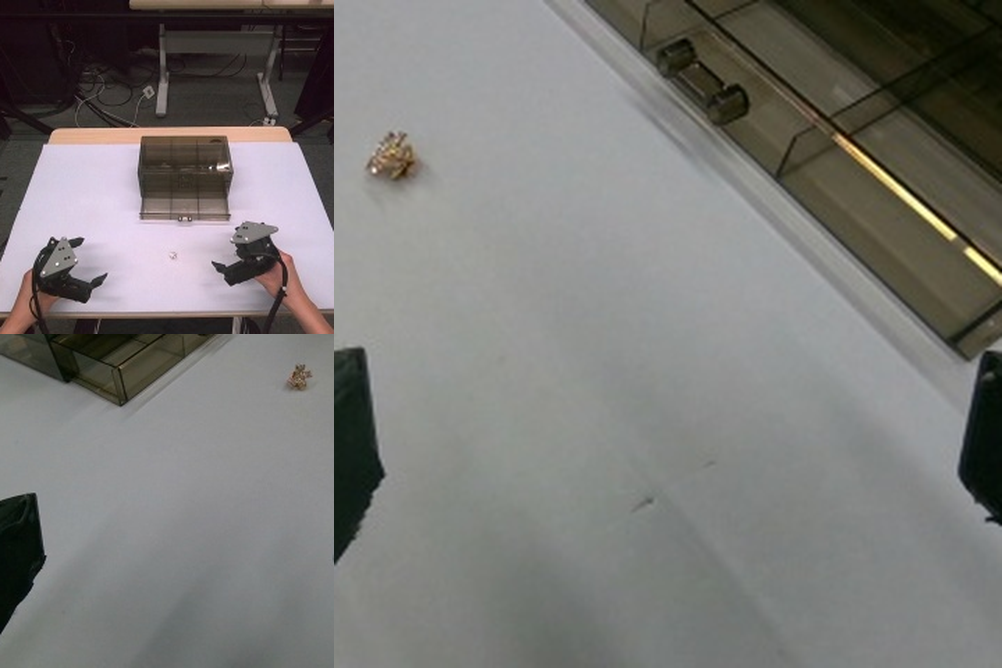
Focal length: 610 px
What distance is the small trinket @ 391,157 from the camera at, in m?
The camera is 0.166 m from the small trinket @ 391,157.
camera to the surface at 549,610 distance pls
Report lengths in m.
About 0.124 m.
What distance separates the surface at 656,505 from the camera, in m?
I'd say 0.139 m.
